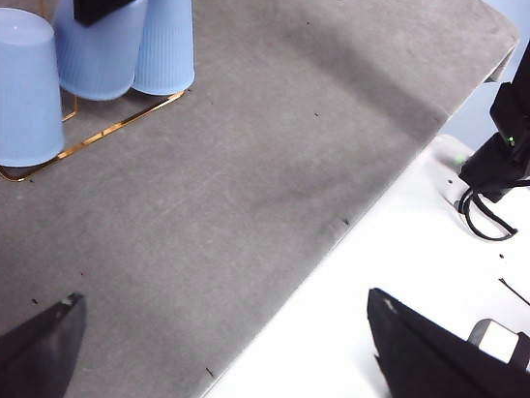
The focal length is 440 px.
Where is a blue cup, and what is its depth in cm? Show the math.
Position in the image: (13, 101)
Edges: (13, 9), (13, 166)
Apparent size = 166 - 9 = 157 px
Real size: about 12.7 cm
Distance = focal length * real size / apparent size = 440 * 12.7 / 157 = 35.6 cm
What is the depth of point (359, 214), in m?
0.498
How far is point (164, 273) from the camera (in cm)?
40.9
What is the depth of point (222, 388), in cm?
36.7
